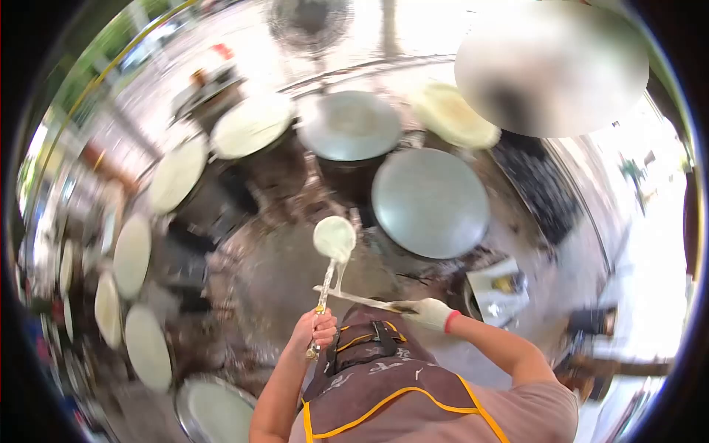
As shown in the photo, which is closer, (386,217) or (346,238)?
(346,238)

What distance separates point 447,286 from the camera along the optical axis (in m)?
1.042

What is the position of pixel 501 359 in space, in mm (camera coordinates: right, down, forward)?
(292, 270, 326)

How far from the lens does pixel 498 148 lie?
1627mm

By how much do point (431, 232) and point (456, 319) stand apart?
309 mm

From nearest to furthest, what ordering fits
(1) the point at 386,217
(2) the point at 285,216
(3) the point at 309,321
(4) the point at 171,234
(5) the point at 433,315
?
1. (3) the point at 309,321
2. (5) the point at 433,315
3. (1) the point at 386,217
4. (4) the point at 171,234
5. (2) the point at 285,216

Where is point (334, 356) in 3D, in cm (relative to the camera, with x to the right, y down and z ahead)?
(-5.0, 30.3, 46.0)

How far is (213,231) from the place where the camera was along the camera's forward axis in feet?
3.531

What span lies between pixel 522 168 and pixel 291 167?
6.312 ft

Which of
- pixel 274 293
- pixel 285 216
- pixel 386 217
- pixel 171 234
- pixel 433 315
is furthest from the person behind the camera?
pixel 285 216

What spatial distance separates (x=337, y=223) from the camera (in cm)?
57.1

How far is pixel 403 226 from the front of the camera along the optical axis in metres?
0.686

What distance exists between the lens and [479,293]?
927 mm

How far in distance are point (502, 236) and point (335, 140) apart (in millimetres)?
1703

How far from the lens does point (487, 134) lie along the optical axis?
0.774 meters

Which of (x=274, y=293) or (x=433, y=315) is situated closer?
(x=433, y=315)

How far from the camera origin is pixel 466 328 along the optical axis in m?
0.407

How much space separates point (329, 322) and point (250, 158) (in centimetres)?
81.6

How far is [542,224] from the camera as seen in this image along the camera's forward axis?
54.17 inches

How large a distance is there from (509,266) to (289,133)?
1207 millimetres

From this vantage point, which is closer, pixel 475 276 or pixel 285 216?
pixel 475 276

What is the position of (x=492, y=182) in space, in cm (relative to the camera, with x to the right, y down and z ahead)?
(118.4, -37.0, 168.9)

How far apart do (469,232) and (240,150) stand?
91.3cm
